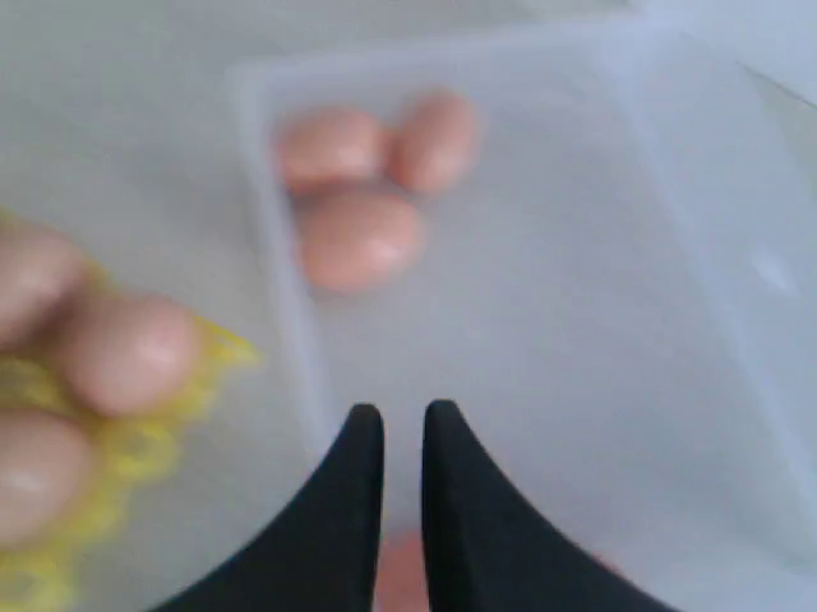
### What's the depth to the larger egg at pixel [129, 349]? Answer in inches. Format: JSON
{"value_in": 8.0}

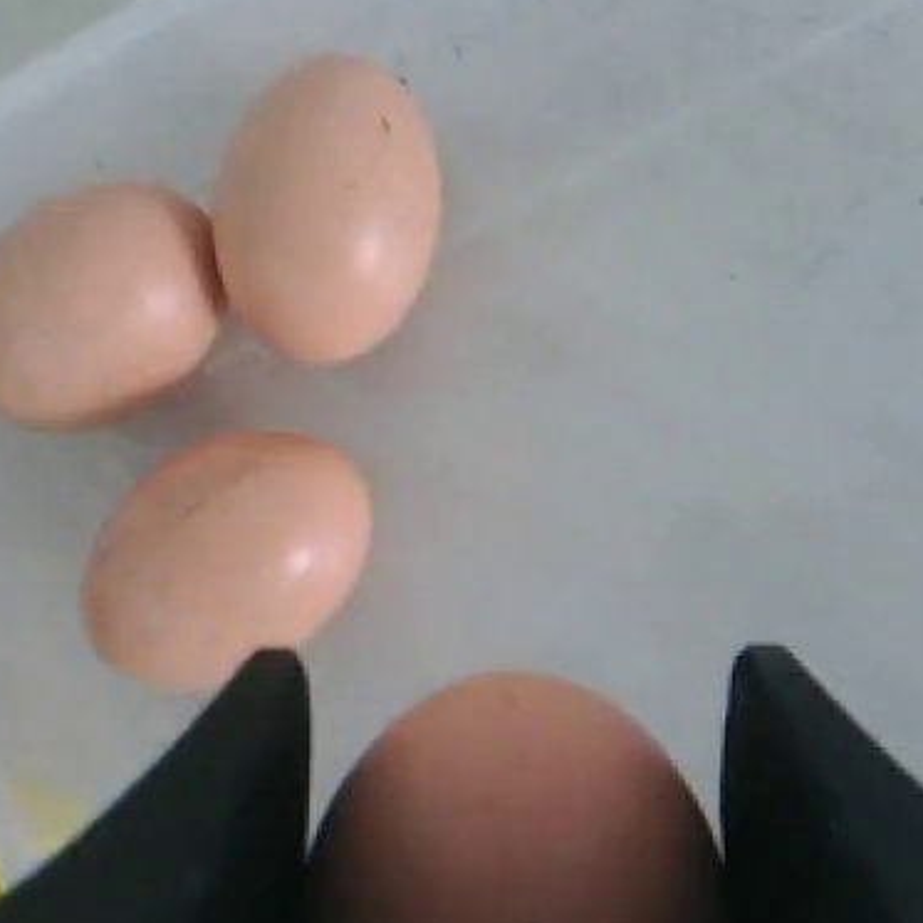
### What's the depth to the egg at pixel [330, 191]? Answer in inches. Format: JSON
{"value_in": 8.5}

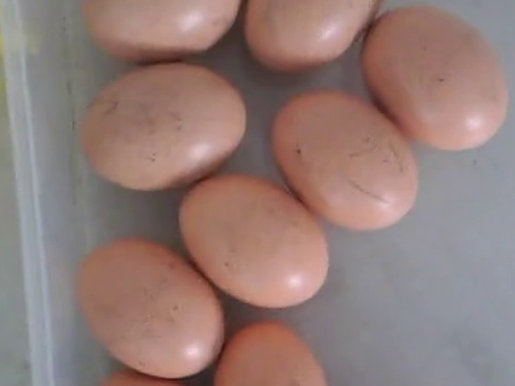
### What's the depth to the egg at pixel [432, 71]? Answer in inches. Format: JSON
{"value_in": 8.7}

